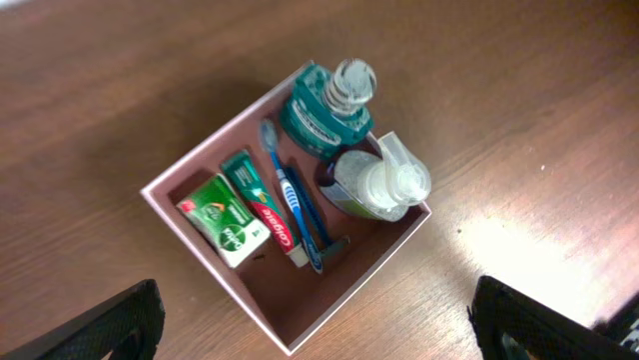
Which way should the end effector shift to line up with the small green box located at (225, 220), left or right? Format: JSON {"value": "left"}
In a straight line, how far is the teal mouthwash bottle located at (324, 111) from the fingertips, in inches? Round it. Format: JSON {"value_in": 7}
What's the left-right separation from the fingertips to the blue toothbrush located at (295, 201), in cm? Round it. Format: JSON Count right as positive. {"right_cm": -3}
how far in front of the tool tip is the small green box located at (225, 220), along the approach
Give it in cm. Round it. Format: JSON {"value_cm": 21}
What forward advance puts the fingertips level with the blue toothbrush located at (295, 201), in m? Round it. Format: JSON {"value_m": 0.26}
